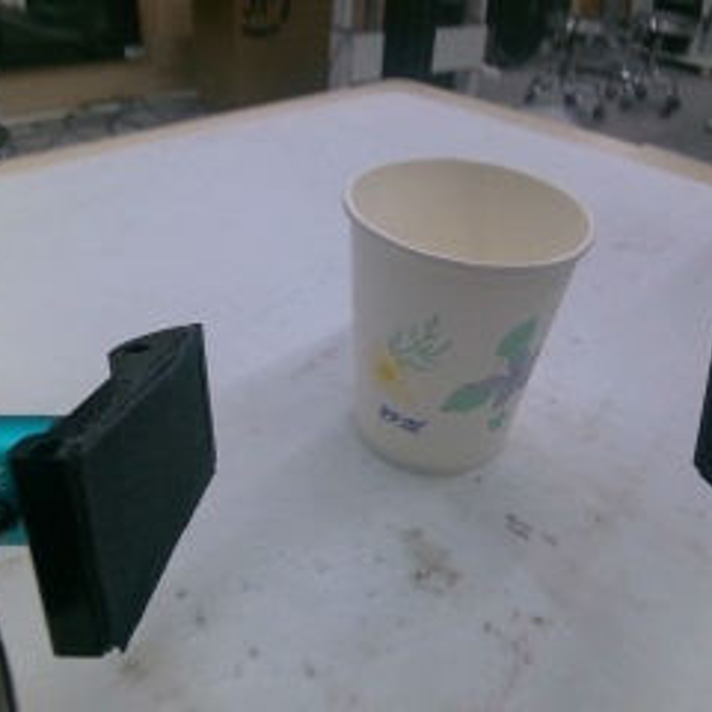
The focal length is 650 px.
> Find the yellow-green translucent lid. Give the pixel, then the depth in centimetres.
I'd need a view that shows the yellow-green translucent lid, and this one doesn't.
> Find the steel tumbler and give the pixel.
This photo doesn't show any steel tumbler.
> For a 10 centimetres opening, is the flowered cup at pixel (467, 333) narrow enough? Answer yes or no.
yes
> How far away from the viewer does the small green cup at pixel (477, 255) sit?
No small green cup in view, so I can't say.
